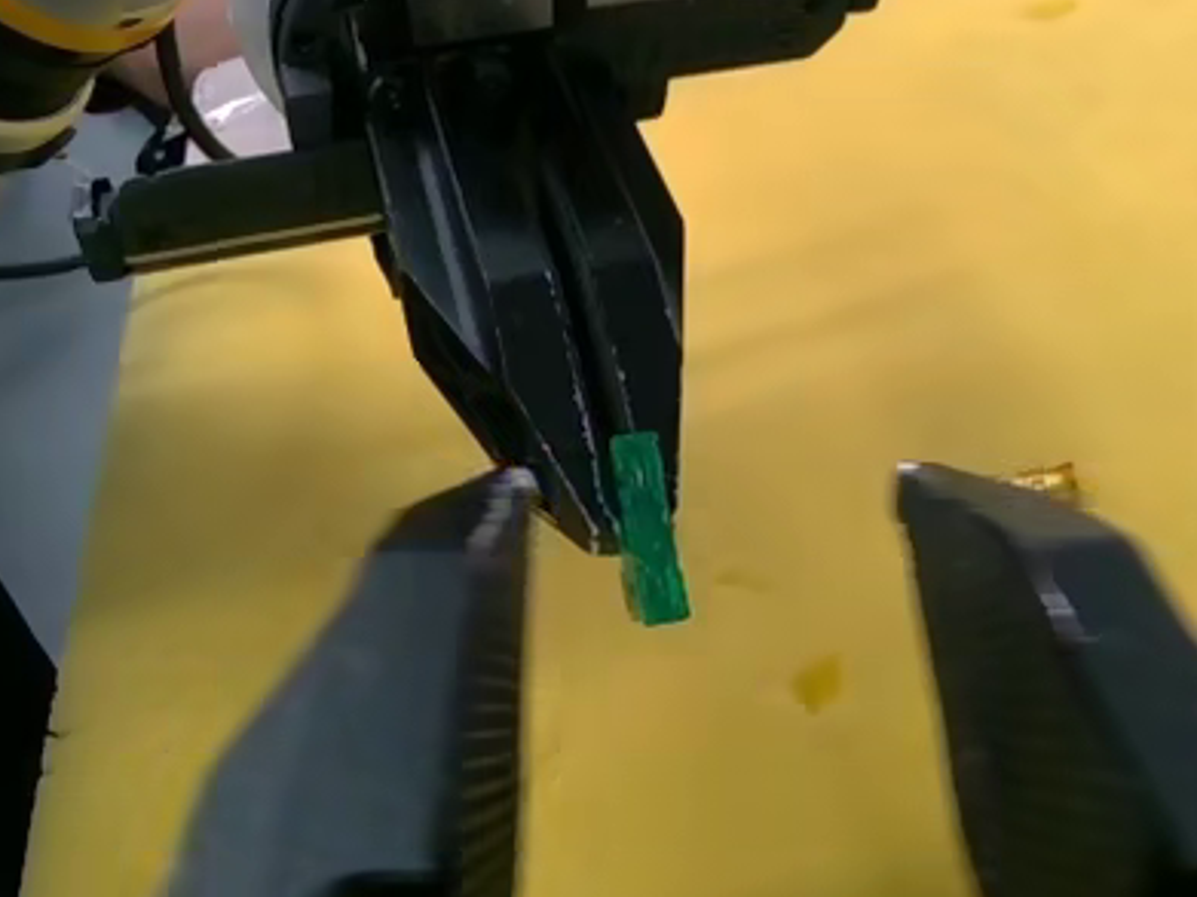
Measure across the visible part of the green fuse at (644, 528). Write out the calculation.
True size: about 1.9 cm
Endpoints: (627, 431), (662, 624)
Size in pixels = sqrt((662 - 627)^2 + (624 - 431)^2) = 196 px
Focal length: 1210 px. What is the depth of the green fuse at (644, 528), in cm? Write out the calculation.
Distance = focal length * true size / size in pixels = 1210 * 1.9 / 196 = 11.7 cm
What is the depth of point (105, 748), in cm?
28.5
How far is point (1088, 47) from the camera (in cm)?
39.5
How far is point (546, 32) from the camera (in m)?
0.153
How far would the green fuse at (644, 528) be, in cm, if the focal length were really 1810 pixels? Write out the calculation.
Distance = focal length * true size / size in pixels = 1810 * 1.9 / 196 = 17.5 cm
